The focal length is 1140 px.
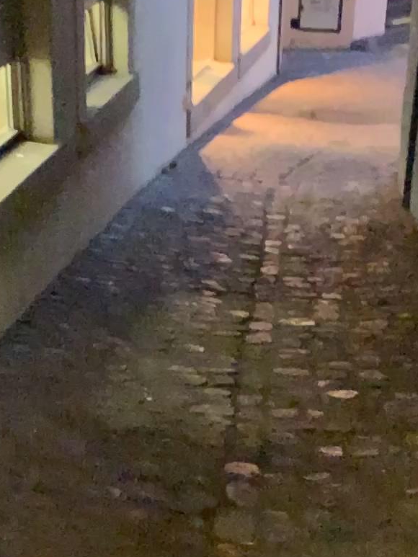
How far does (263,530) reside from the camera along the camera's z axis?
2.64 m

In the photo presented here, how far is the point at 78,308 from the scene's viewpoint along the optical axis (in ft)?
13.5

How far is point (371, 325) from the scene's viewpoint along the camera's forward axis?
13.2 ft

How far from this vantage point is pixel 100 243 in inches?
194

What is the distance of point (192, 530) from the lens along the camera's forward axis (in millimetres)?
2634

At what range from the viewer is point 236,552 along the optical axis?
2553mm

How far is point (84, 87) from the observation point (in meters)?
4.73

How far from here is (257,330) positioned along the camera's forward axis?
3963mm

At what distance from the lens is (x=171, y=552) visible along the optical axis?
8.34 feet
